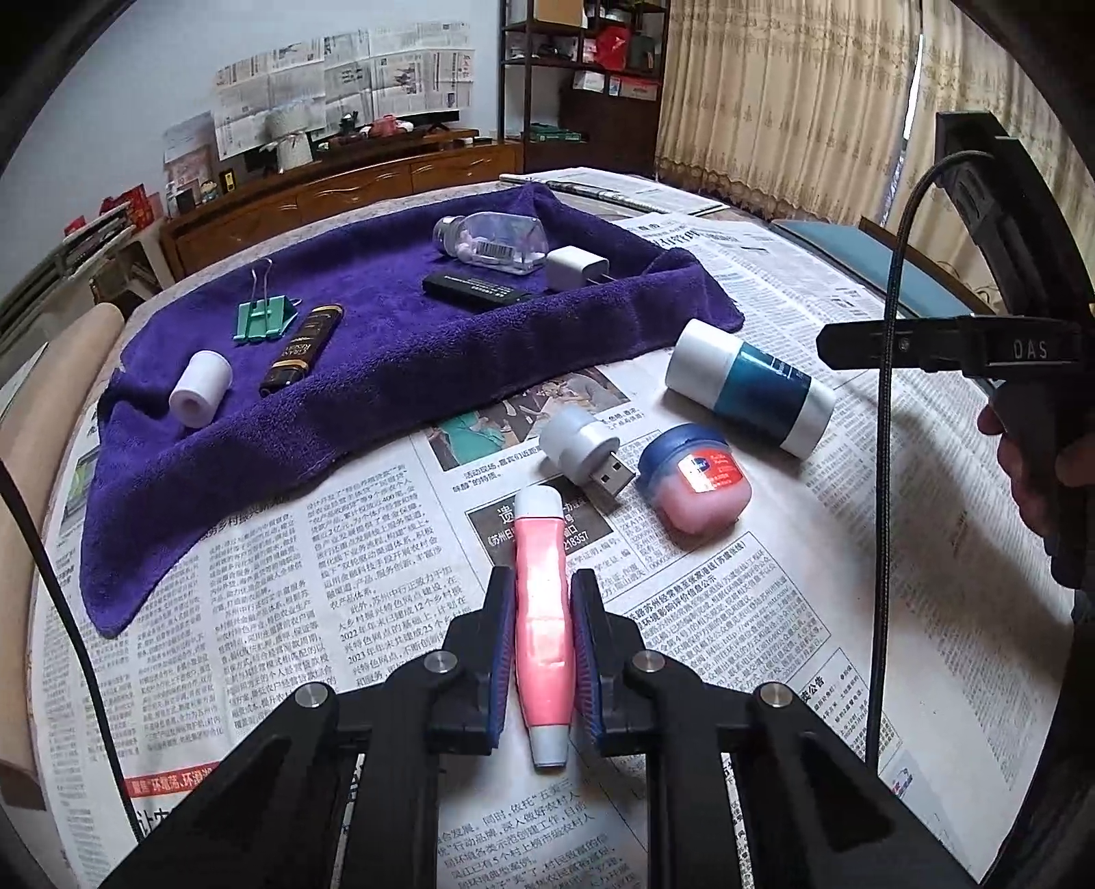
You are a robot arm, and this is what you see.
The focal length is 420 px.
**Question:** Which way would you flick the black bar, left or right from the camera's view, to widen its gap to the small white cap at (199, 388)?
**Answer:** right

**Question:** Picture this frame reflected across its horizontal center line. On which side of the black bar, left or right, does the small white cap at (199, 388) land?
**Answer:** left

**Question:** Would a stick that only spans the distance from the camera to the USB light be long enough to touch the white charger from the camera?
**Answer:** no

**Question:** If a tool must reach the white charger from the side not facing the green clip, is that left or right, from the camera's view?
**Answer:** right

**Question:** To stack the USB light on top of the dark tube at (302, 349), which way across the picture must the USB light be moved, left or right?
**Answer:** left

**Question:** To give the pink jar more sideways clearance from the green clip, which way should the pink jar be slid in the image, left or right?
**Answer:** right

